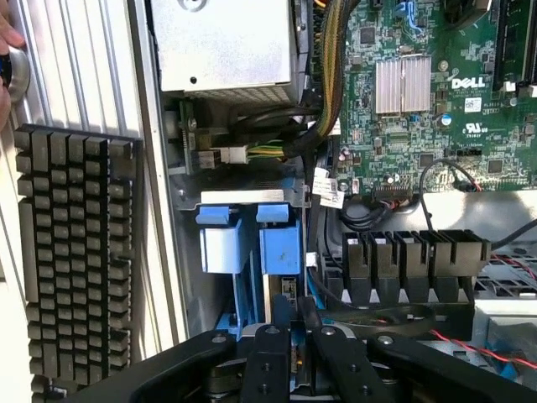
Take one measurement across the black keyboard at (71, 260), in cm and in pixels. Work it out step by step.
Physical span ≈ 12.4 cm
Opposite edges: (23, 264), (135, 256)
Apparent span = √((135 - 23)² + (264 - 256)²) = 112 px
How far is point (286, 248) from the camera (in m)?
0.180
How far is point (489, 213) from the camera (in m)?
0.310
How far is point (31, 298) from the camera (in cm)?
36.4
